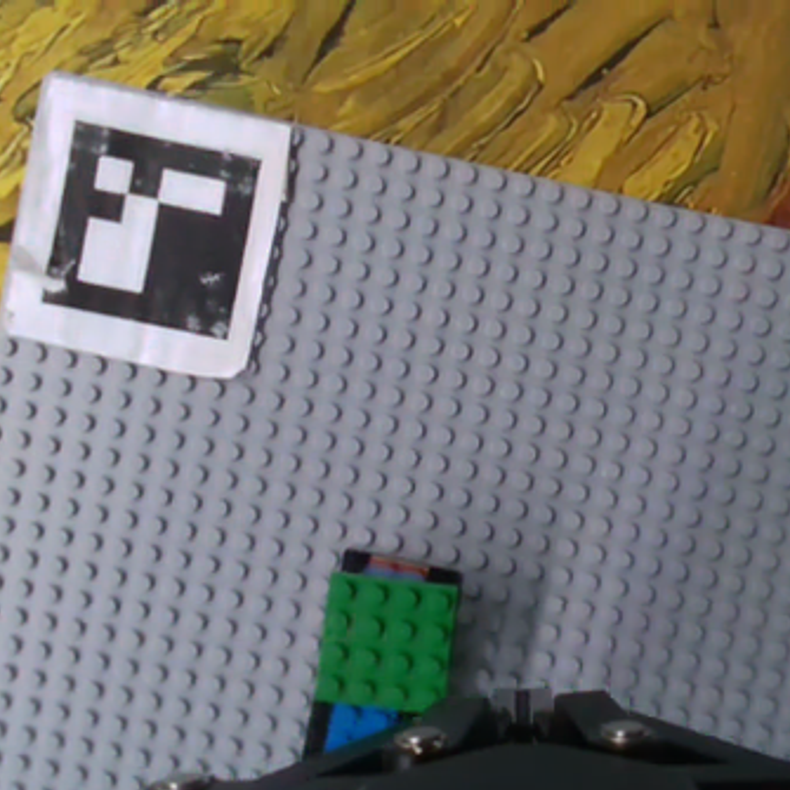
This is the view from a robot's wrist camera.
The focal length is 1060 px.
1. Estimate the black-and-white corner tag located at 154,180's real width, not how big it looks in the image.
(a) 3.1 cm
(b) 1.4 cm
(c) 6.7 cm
(c)
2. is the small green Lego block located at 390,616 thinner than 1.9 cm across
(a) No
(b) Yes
(a)
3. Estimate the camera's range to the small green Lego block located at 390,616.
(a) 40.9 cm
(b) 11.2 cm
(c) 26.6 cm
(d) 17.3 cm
(c)
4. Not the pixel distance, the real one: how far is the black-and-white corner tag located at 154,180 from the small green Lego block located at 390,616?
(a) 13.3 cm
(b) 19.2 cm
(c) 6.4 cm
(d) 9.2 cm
(a)
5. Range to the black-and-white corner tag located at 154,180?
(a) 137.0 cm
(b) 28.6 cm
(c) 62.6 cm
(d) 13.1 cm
(b)
